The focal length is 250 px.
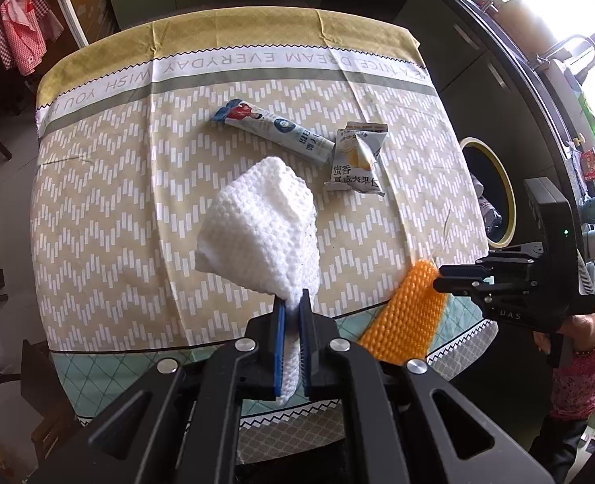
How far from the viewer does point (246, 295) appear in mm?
213

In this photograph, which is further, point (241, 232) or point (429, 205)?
point (429, 205)

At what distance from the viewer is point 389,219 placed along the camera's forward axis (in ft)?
0.838

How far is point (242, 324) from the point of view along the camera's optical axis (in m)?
0.209

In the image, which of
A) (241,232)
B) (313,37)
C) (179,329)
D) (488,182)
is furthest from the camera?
(488,182)

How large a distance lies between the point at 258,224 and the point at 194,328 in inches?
5.56

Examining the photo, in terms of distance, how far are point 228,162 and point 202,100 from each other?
8.9cm

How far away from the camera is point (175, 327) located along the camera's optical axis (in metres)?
0.194

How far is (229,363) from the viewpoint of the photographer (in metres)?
0.065

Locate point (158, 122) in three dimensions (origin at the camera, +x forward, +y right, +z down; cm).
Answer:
(21.2, -14.8, -12.7)

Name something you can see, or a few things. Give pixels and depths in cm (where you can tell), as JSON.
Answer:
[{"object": "orange foam net", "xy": [408, 315]}, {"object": "tablecloth", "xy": [103, 222], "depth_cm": 18.9}, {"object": "snack wrapper", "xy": [356, 162], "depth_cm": 22.0}, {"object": "white paper towel", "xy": [260, 230], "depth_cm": 11.3}, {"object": "bin", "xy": [493, 198], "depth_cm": 44.6}, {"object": "blue-white sachet", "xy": [272, 130], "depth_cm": 21.4}]

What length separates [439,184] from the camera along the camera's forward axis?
0.283m

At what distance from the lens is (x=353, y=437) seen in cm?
4.2

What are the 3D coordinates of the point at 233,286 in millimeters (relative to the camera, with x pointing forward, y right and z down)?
(212, -57, 39)

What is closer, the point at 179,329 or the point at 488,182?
the point at 179,329

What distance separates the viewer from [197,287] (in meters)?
0.204

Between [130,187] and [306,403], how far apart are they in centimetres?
27.7

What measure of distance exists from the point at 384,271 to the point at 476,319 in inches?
7.30
